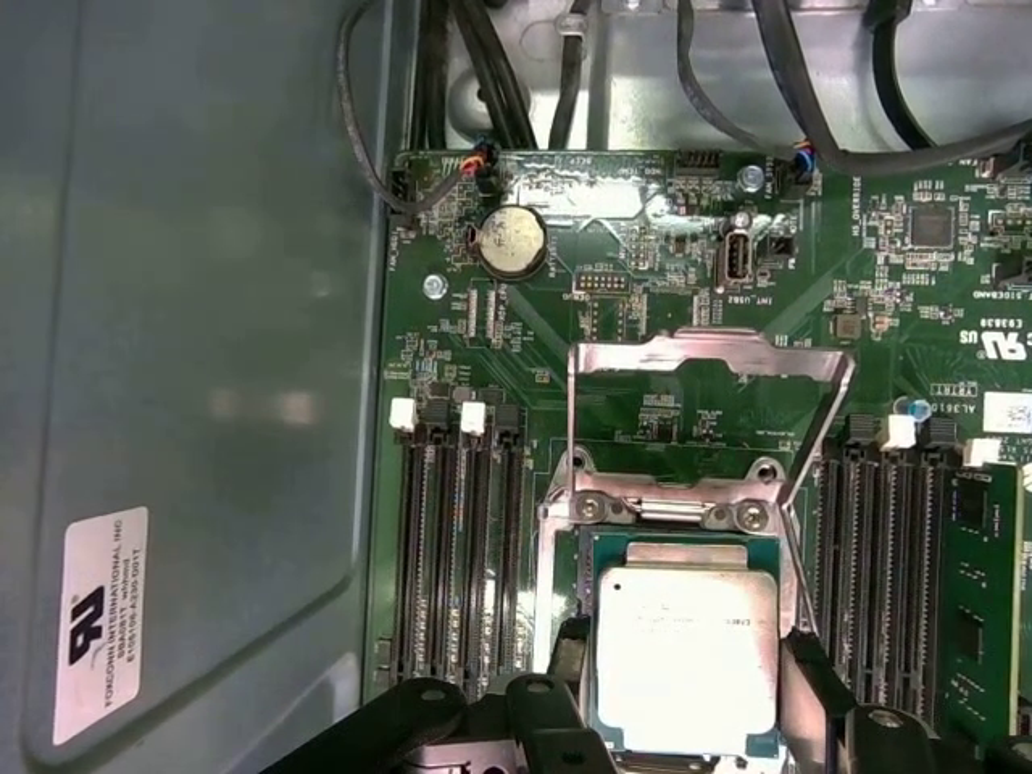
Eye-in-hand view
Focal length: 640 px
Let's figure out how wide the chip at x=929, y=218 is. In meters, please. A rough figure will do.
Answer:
0.01 meters
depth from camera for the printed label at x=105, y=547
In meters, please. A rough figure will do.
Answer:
0.09 meters
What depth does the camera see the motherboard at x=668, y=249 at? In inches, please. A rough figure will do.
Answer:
8 inches
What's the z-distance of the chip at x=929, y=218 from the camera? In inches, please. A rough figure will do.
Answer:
7 inches
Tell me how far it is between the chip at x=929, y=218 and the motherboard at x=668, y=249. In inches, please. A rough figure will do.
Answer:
3 inches
